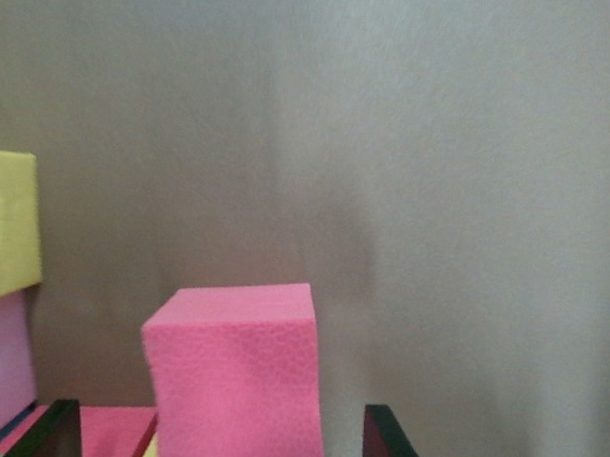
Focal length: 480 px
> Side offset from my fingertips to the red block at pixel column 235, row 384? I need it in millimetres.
4 mm to the right.
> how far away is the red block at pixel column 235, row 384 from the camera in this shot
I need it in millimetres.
160 mm.
